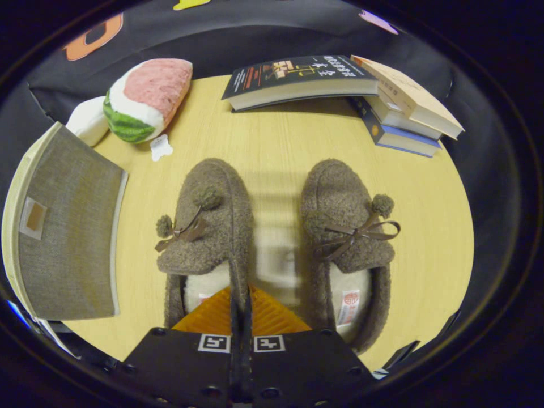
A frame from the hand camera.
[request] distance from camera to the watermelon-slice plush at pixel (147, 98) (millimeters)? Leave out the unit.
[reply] 185
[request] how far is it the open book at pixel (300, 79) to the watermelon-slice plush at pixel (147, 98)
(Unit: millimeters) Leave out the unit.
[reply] 244
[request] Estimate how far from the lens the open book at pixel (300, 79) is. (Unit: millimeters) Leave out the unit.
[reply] 223
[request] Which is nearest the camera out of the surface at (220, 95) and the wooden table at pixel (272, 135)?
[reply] wooden table at pixel (272, 135)
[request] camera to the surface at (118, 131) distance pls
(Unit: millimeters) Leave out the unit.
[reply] 186
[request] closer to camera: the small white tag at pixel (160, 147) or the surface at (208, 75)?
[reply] small white tag at pixel (160, 147)
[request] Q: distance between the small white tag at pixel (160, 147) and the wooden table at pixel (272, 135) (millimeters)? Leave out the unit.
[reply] 191
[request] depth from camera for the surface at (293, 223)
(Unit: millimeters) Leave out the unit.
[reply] 209
